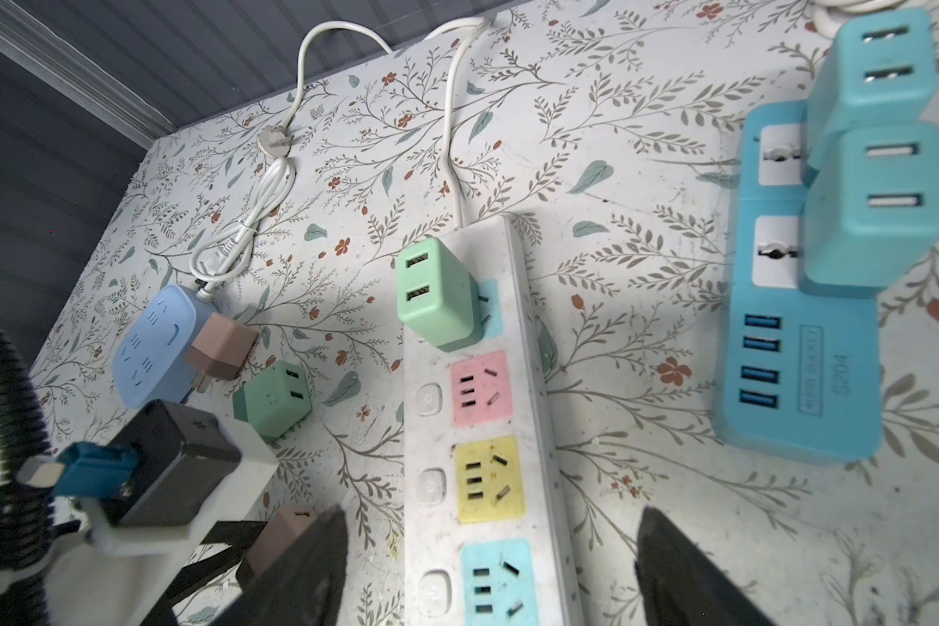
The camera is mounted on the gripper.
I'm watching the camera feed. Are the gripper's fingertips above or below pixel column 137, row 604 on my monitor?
Above.
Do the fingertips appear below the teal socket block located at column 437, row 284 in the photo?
Yes.
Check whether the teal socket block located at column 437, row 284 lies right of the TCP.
No.
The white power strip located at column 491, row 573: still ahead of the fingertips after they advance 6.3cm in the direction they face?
No.
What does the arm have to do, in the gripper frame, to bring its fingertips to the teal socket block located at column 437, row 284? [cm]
left by 2.3 / up by 2.4 / forward by 9.8
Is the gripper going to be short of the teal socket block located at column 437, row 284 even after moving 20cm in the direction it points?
No.
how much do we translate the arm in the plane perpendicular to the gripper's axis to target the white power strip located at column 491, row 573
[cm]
right by 0.1 / down by 8.0
